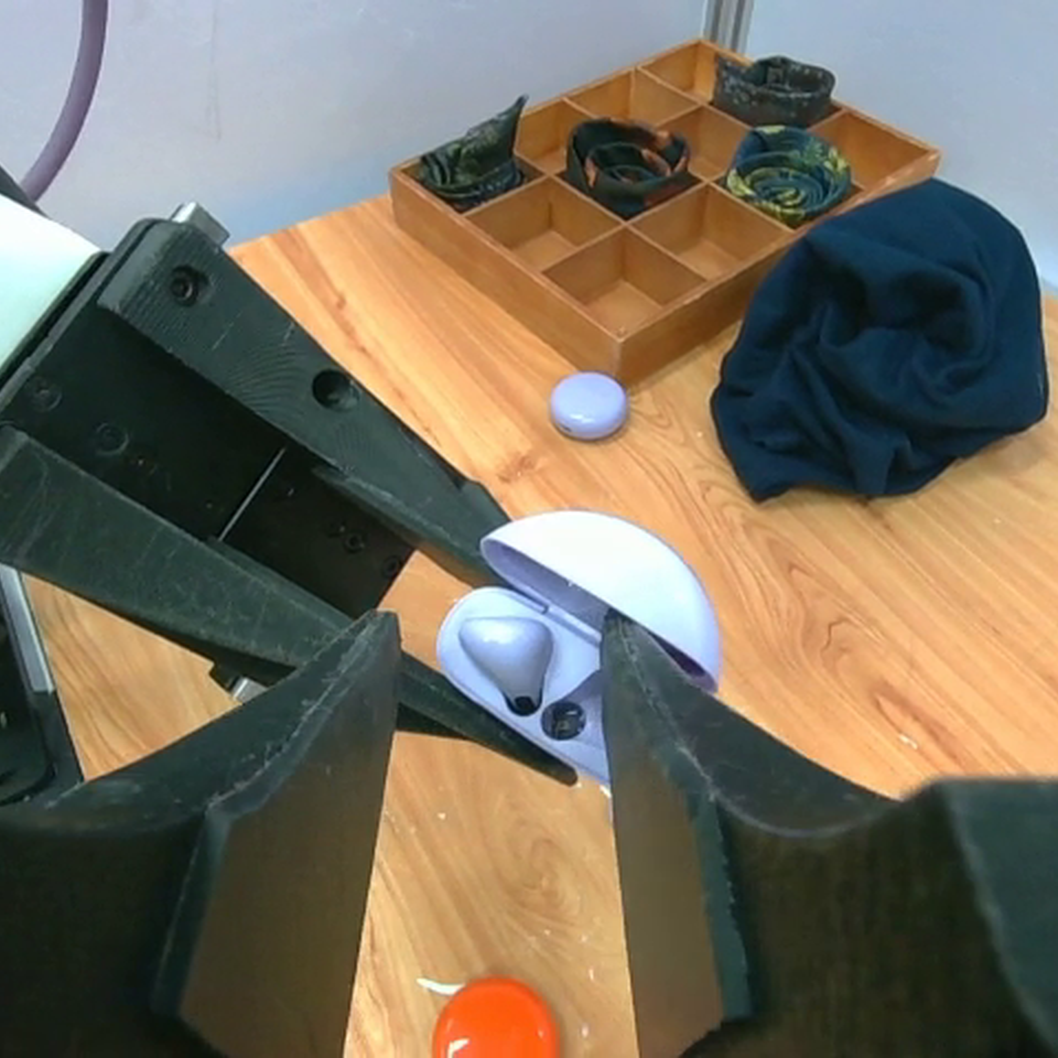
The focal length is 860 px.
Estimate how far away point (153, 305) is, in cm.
15.5
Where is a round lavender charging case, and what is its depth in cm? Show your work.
Location: (574, 567)
Edges: (520, 730), (652, 535)
Size in pixels = sqrt((652 - 520)^2 + (730 - 535)^2) = 235 px
Physical size: about 4.2 cm
Depth = focal length * physical size / size in pixels = 860 * 4.2 / 235 = 15.4 cm
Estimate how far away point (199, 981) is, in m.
0.06
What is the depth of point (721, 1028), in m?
0.07
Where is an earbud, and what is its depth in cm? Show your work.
Location: (510, 649)
Edges: (505, 618), (505, 697)
Size in pixels = 697 - 618 = 79 px
Physical size: about 1.4 cm
Depth = focal length * physical size / size in pixels = 860 * 1.4 / 79 = 15.2 cm
